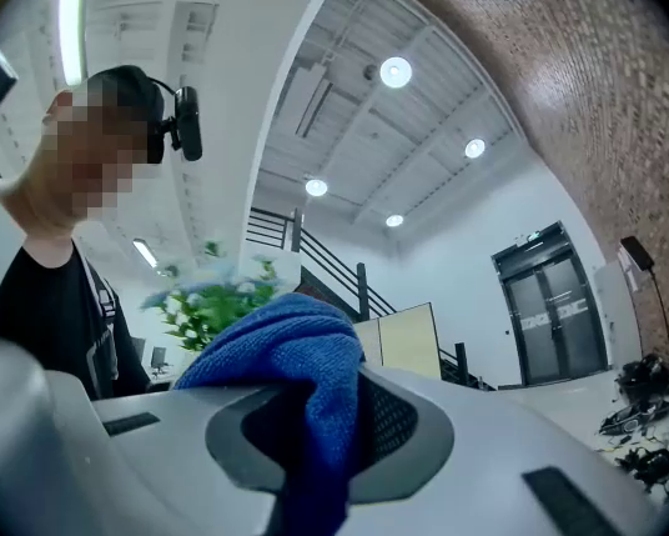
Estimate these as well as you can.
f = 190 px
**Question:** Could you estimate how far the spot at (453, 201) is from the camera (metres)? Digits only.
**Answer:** 5.536

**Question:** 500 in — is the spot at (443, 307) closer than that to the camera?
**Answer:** Yep.

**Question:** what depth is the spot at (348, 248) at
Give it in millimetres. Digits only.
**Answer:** 6520

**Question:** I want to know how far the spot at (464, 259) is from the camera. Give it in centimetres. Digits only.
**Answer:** 503.2

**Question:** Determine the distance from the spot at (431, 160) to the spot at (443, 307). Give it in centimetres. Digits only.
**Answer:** 460.7

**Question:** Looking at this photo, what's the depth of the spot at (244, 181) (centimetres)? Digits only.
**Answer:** 148.9

